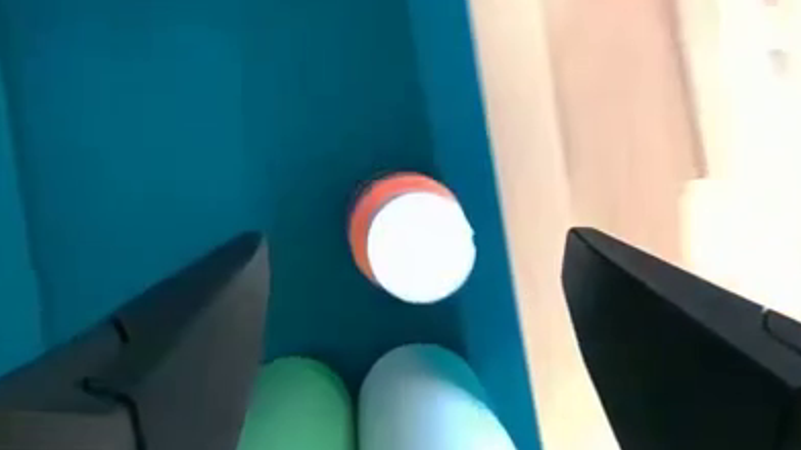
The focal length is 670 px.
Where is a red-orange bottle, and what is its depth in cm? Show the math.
Pixel: (413, 242)
Edge pixels: (359, 265), (463, 213)
Size in pixels = √((463 − 359)² + (265 − 213)²) = 116 px
Real size ≈ 2.9 cm
Distance = focal length × real size / size in pixels = 670 × 2.9 / 116 = 16.8 cm
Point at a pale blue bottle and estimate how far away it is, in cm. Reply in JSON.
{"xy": [432, 440], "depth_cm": 17.3}
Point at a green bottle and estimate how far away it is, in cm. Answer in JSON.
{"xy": [301, 440], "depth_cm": 18.8}
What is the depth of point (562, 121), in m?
0.267
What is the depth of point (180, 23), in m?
0.263
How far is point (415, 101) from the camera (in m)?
0.264
